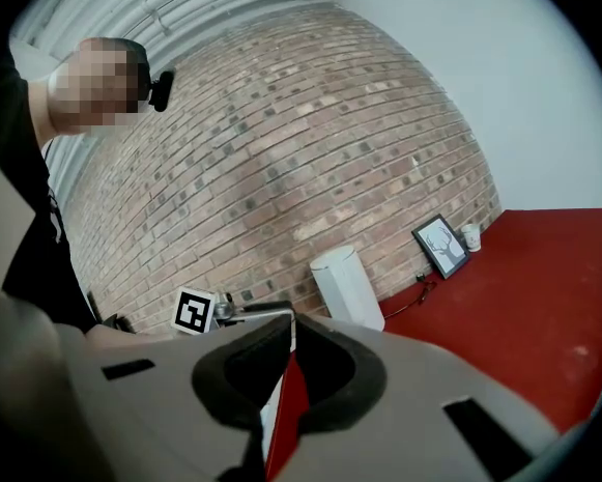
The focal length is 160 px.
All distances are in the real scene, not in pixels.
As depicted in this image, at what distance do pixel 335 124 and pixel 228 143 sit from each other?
1.335 ft

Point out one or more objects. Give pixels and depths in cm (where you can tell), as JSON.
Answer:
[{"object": "brick wall", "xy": [271, 163], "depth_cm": 50.9}, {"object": "kettle", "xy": [346, 287], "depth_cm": 36.9}, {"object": "small white cup", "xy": [469, 237]}]

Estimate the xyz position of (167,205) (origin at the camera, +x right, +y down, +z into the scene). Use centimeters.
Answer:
(-56.4, -14.9, 52.6)

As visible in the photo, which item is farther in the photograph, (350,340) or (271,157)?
(271,157)

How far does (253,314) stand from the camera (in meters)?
0.226

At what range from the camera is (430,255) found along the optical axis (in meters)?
0.458

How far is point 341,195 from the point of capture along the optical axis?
513 mm

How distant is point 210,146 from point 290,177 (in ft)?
1.166

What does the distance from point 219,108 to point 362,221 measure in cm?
74.1

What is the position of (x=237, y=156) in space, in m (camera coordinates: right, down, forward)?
(-0.230, -0.314, 0.508)

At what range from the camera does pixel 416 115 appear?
0.478 meters

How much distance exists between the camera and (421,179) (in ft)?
1.643

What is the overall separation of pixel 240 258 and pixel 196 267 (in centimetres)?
20.3

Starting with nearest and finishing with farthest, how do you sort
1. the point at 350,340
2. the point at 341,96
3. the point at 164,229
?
the point at 350,340
the point at 341,96
the point at 164,229

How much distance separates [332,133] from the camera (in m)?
0.495

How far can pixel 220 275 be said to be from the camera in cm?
54.1

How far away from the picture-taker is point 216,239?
0.531 meters
